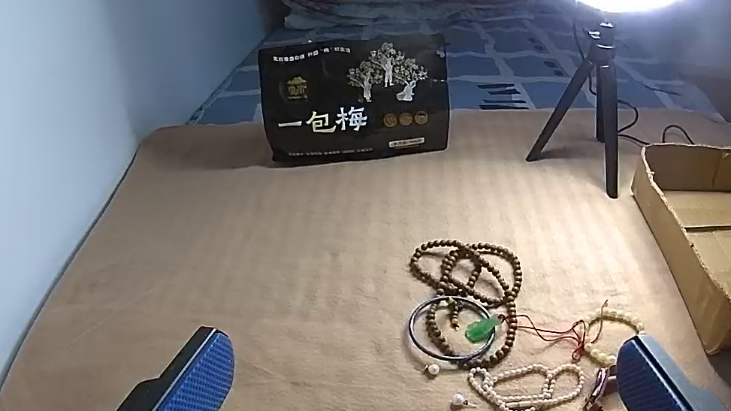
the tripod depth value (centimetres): 49.4
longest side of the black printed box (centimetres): 23.4
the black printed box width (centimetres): 14.8
